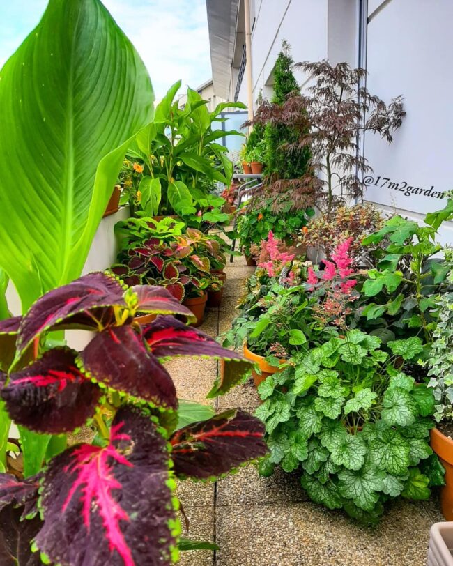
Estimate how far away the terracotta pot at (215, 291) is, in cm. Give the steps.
Endpoints: (218, 270), (212, 308)
True size ≈ 27.1 cm
Size in pixels = √((218 − 212)² + (308 − 270)²) = 38 px
Focal length ≈ 410 px
Depth = focal length × true size ÷ size in pixels = 410 × 27.1 ÷ 38 = 292.4 cm
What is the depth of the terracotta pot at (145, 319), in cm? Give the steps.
Endpoints: (134, 322), (156, 317)
True size ≈ 10.4 cm
Size in pixels = √((156 − 134)² + (322 − 317)²) = 23 px
Depth = focal length × true size ÷ size in pixels = 410 × 10.4 ÷ 23 = 185.4 cm
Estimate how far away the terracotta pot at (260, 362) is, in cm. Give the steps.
Endpoints: (243, 344), (278, 371)
True size ≈ 15.9 cm
Size in pixels = √((278 − 243)² + (371 − 344)²) = 44 px
Depth = focal length × true size ÷ size in pixels = 410 × 15.9 ÷ 44 = 148.2 cm
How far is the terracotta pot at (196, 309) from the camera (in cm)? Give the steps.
Endpoints: (198, 295), (198, 326)
True size ≈ 18.9 cm
Size in pixels = 326 − 295 = 31 px
Depth = focal length × true size ÷ size in pixels = 410 × 18.9 ÷ 31 = 250.0 cm
